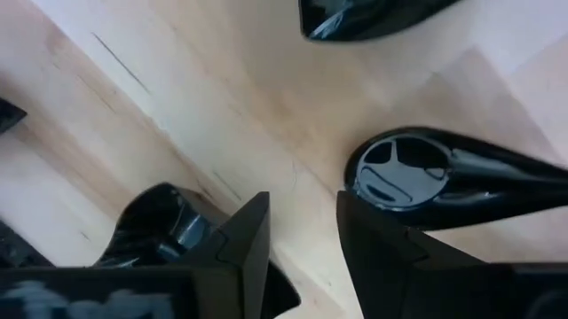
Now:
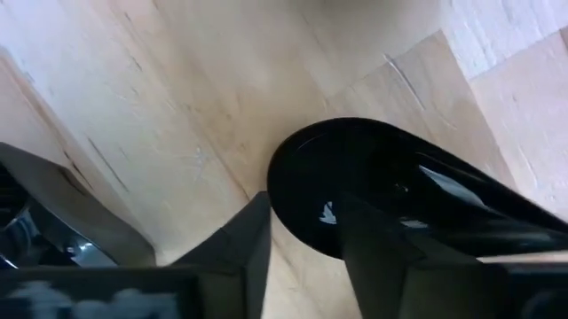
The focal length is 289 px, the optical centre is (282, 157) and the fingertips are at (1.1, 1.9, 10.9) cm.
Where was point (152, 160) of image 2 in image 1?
[259, 179]
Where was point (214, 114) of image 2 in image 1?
[300, 139]
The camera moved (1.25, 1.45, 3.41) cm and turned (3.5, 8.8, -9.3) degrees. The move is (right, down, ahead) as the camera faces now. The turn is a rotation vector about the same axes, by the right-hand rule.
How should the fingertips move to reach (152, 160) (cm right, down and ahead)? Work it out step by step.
In image 1: (259, 179)
Lens distortion: small
With the camera's turn undone = (259, 179) rotated by (-3.5, -8.8, 9.3) degrees = (208, 190)
Disparity in x = 208 - 152 = 56 px
Pixels from centre = 208 - 282 = -74 px
Depth = (focal length × move right - pixels from centre × move ahead) / disparity = (289 × 1.25 - (-74) × 3.41) / 56 = (361.25 - (-252.34)) / 56 = 613.59 / 56 = 11.0 cm
Right of the camera = (x - centre x) × depth / focal length = (152 - 282) × 11.0 / 289 = -4.9 cm
Down from the camera = (y - centre y) × depth / focal length = (160 - 157) × 11.0 / 289 = 0.1 cm
Offset = (right, down, depth) - fingertips = (-4.9, 0.1, 11.0) - (1.1, 1.9, 10.9) = (-6.0, -1.8, 0.1) cm
Is that point where the fingertips would close? no
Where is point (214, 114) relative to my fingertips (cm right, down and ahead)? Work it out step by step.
In image 1: (300, 139)
Lens distortion: small
With the camera's turn undone = (300, 139) rotated by (-3.5, -8.8, 9.3) degrees = (257, 156)
Disparity in x = 257 - 214 = 43 px
Pixels from centre = 257 - 282 = -25 px
Depth = (focal length × move right - pixels from centre × move ahead) / disparity = (289 × 1.25 - (-25) × 3.41) / 43 = (361.25 - (-85.25)) / 43 = 446.5 / 43 = 10.4 cm
Right of the camera = (x - centre x) × depth / focal length = (214 - 282) × 10.4 / 289 = -2.4 cm
Down from the camera = (y - centre y) × depth / focal length = (114 - 157) × 10.4 / 289 = -1.5 cm
Offset = (right, down, depth) - fingertips = (-2.4, -1.5, 10.4) - (1.1, 1.9, 10.9) = (-3.5, -3.4, -0.5) cm
Is that point where the fingertips would close? no
